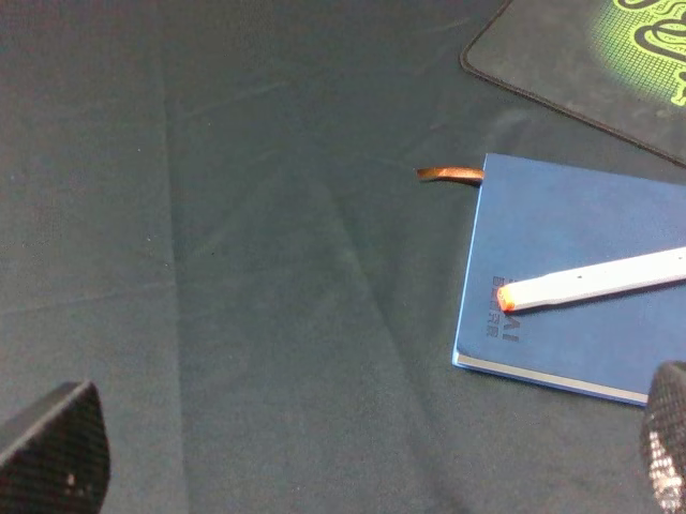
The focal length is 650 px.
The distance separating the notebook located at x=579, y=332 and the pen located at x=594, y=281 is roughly 31 mm.
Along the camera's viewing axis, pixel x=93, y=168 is 448 mm out.
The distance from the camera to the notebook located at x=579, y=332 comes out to 367 mm.
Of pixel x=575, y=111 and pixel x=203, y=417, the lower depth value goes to pixel x=203, y=417.
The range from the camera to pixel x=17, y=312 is 387 mm.
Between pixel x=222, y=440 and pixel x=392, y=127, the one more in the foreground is pixel x=222, y=440.
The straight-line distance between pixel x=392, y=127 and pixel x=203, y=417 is 241 mm.
